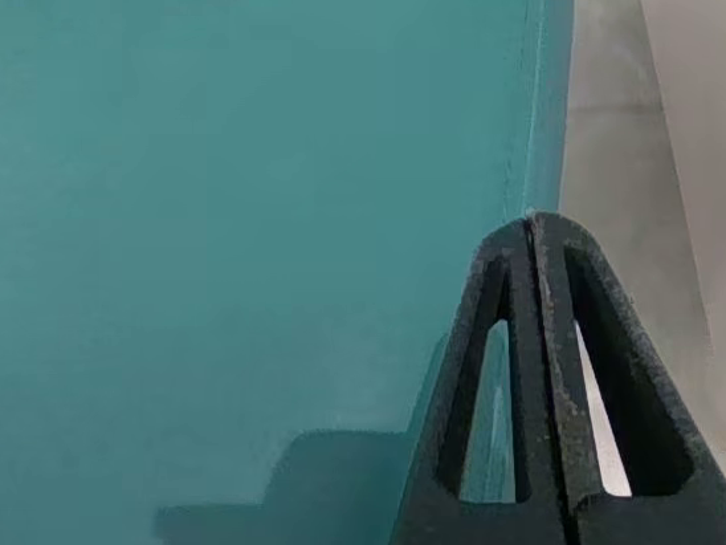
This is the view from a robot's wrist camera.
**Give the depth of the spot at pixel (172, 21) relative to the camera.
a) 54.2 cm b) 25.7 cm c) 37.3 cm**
b

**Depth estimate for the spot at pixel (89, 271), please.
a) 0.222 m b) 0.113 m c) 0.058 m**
a

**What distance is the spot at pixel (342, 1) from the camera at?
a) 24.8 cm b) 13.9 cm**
a

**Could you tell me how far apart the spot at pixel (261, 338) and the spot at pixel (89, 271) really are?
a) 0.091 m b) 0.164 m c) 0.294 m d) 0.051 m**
d

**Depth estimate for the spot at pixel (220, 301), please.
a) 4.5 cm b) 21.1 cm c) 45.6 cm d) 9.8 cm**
b

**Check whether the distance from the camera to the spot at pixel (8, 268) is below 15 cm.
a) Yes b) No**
b

